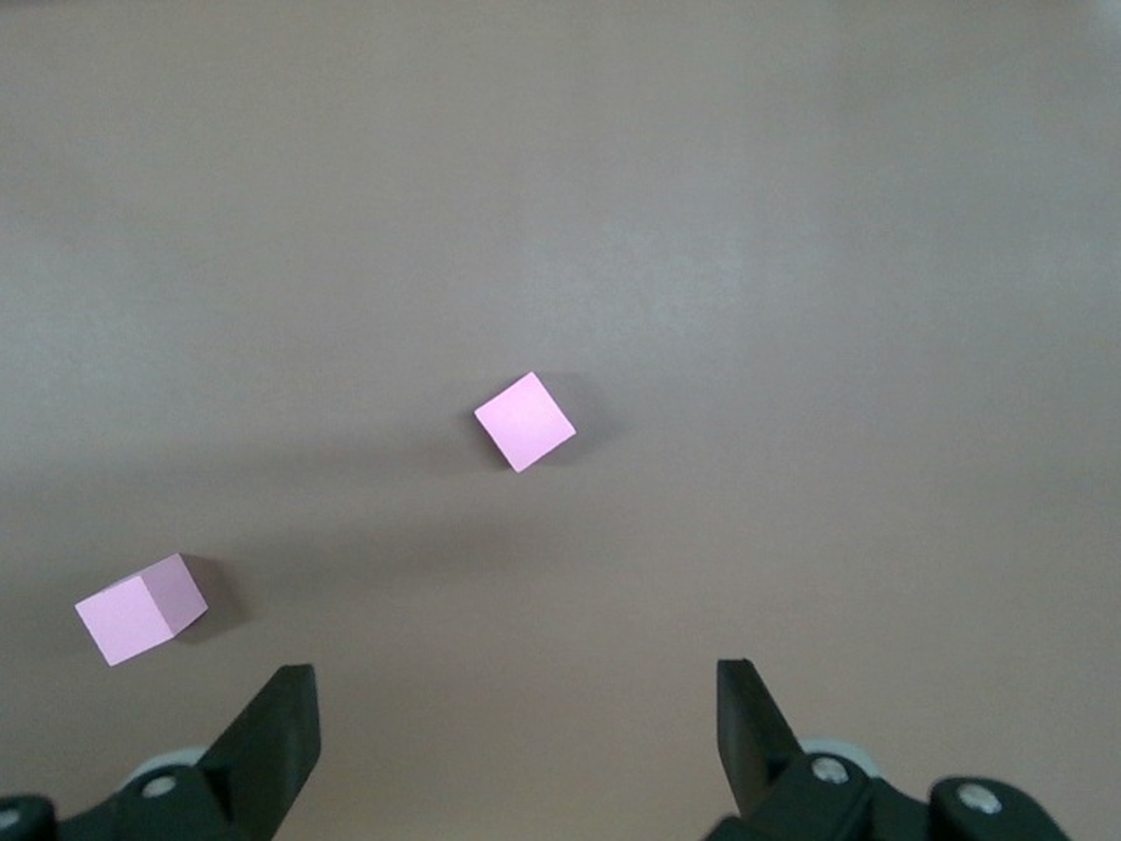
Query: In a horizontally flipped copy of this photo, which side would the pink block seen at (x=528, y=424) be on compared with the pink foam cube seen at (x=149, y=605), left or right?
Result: left
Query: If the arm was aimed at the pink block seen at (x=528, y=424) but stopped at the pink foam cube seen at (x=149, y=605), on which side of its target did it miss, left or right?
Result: left
